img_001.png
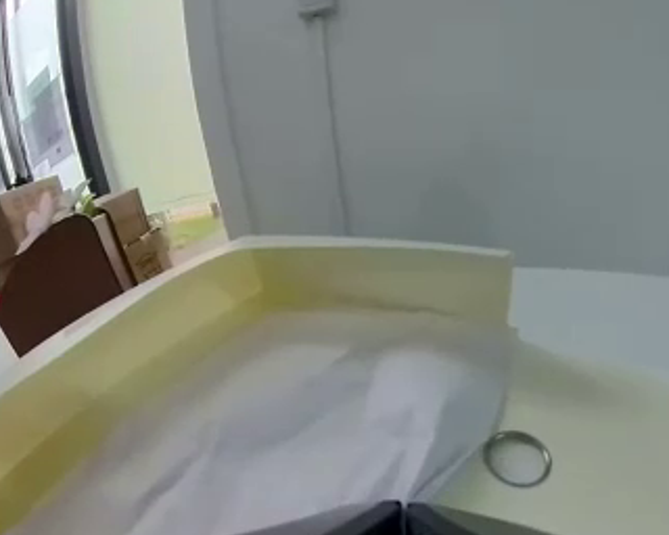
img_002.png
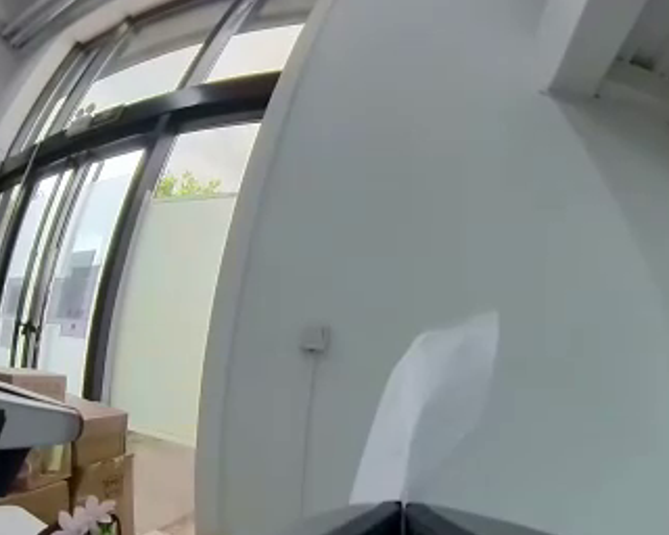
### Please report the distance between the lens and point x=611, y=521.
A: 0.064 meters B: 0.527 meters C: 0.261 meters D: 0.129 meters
B

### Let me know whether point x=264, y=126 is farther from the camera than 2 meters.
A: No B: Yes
A

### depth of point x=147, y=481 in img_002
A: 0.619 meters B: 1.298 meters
B

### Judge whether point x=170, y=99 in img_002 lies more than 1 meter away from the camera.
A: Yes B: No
A

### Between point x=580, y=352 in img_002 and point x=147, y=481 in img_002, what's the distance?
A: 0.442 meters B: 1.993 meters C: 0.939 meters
B

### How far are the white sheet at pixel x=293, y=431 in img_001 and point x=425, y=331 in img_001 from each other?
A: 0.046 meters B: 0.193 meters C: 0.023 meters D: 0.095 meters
D

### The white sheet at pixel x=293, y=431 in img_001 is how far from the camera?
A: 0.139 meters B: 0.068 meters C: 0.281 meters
A

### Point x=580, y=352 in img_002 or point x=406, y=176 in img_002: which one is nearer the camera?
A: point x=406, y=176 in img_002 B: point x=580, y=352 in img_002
B

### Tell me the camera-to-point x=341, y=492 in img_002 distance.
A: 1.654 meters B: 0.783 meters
B

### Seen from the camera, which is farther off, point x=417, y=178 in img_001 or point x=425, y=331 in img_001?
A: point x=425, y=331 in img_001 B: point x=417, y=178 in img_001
B

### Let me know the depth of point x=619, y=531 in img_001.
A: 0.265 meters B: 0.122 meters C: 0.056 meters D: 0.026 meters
C

